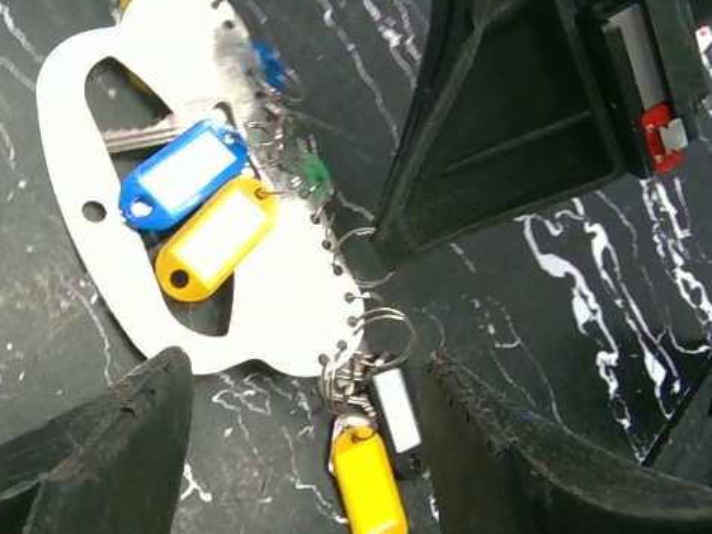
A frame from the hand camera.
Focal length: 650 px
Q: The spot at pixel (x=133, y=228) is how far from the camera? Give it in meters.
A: 0.209 m
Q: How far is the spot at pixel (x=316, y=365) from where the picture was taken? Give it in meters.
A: 0.234 m
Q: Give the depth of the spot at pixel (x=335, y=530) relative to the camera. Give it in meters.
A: 0.222 m
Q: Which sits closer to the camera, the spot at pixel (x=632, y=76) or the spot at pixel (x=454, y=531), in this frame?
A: The spot at pixel (x=454, y=531)
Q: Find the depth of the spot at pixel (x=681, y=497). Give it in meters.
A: 0.065 m
